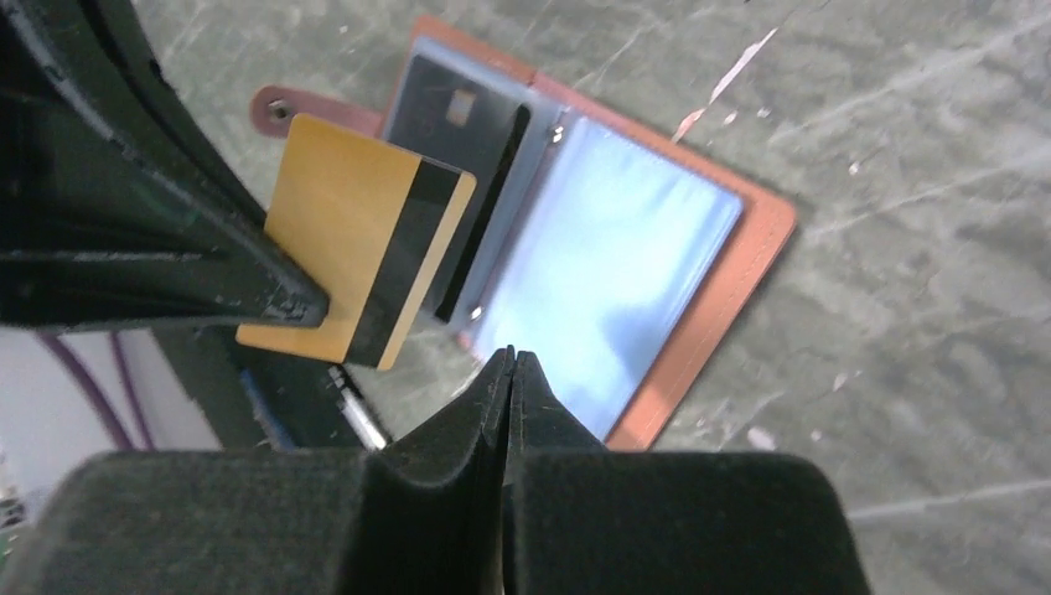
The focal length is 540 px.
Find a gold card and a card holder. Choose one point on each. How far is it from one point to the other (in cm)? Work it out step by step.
Gold card: at (353, 254), depth ~ 17.0 cm
Card holder: at (702, 325), depth ~ 16.1 cm
Difference across the image ~ 11.0 cm
Depth difference = 17.0 - 16.1 = 0.9 cm
Distance = sqrt(difference across the image**2 + depth difference**2) = sqrt(11.0**2 + 0.9**2) = 11.0 cm
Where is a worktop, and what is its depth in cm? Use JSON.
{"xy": [892, 161], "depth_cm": 13.8}
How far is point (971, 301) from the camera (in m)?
0.133
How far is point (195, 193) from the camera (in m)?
0.140
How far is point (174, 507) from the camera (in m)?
0.031
